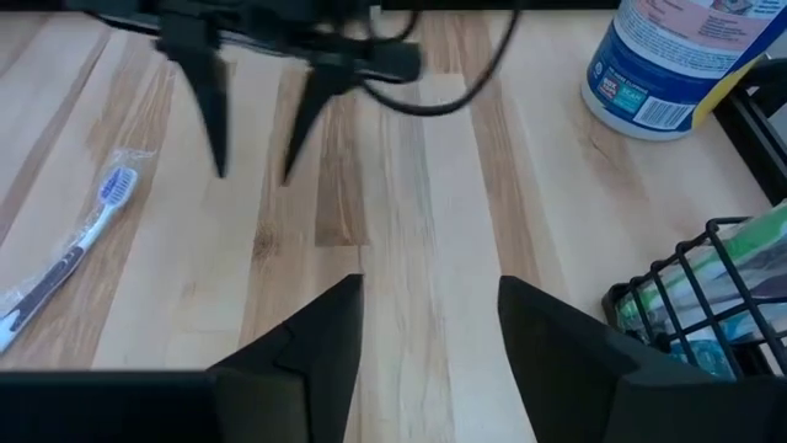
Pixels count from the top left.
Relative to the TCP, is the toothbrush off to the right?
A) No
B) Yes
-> A
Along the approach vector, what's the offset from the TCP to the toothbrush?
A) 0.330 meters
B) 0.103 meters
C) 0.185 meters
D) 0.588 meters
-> C
